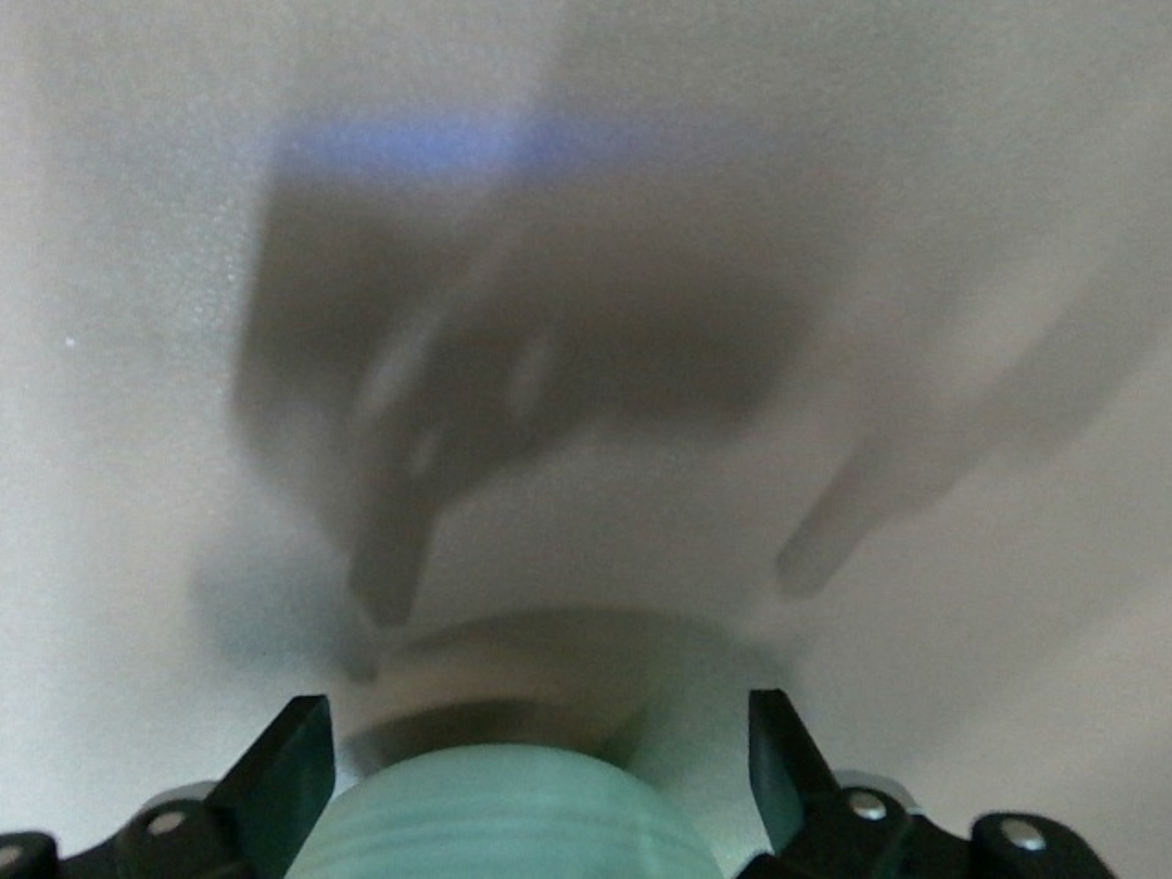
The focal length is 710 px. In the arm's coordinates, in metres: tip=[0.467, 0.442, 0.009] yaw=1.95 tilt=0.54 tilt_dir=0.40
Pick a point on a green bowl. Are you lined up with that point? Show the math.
Green bowl: at (504, 824)
Spot straight below the gripper: (544, 660)
Gap right in the picture ≈ -0.008 m
Gap up in the picture ≈ -0.007 m
Picture right, in the arm's axes = (cos(yaw), sin(yaw)) = (cos(1.95), sin(1.95)) = (-0.370, 0.929)
Picture up, in the arm's axes = (-sin(yaw), cos(yaw)) = (-0.929, -0.370)
Move = gap right × picture right + gap up × picture up = -0.008 × (-0.370, 0.929) + (-0.007) × (-0.929, -0.370) = (0.009, -0.005) m
Goal = tip + move = (0.467, 0.442) + (0.009, -0.005) = (0.476, 0.437) m
Distance to move = √(0.009² + (-0.005)²) = 0.010 m
Lined up (within 0.02 m)? 0.010 < 0.02, so yes
